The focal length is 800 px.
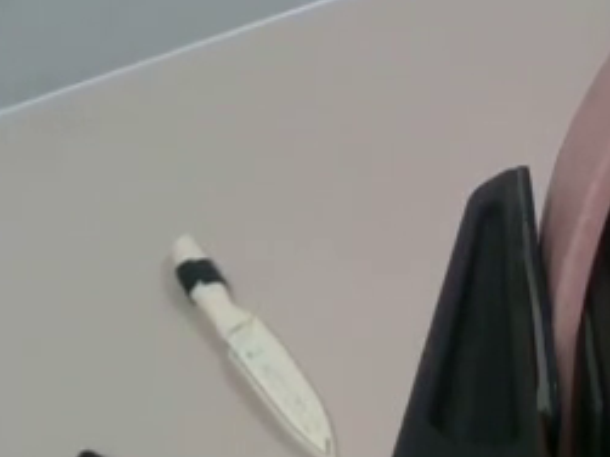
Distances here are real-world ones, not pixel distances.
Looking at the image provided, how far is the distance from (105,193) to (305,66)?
217 mm

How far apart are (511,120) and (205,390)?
32.4cm

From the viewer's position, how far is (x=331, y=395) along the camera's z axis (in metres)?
0.43

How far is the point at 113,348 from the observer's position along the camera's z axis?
479 mm

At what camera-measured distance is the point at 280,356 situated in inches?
17.48

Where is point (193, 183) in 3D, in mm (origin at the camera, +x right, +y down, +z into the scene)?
(-76, -31, 597)

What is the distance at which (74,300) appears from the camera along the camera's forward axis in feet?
1.69

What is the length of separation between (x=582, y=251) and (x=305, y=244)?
443 mm

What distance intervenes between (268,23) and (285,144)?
0.716ft

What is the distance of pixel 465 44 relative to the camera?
72.5 centimetres

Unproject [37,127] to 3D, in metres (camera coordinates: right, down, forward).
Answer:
(-0.202, -0.078, 0.685)

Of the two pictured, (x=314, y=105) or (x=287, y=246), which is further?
(x=314, y=105)

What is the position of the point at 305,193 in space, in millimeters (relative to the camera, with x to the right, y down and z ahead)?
(1, -24, 573)

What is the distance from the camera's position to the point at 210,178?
0.60 metres

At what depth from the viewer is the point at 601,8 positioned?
760mm

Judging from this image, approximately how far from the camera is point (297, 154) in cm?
61.3

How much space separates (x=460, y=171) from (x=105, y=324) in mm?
254

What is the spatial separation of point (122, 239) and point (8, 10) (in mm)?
247

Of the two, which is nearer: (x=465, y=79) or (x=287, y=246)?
(x=287, y=246)

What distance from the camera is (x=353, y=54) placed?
73.1 cm

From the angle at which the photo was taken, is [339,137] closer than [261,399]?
No
